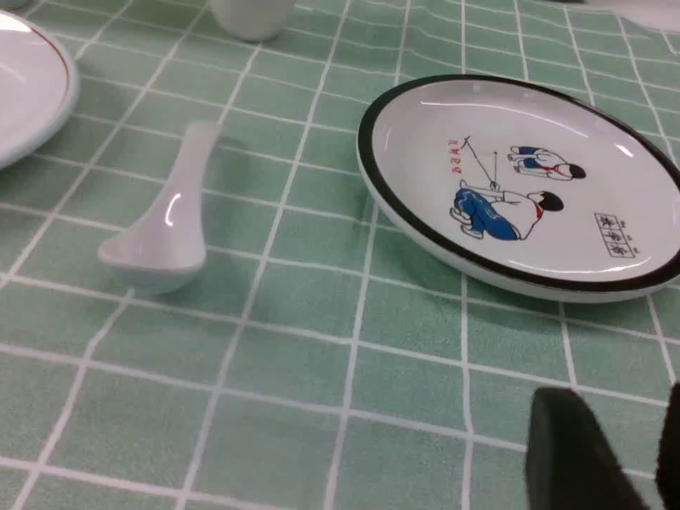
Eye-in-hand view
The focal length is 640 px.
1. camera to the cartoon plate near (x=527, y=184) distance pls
Roughly 371 mm
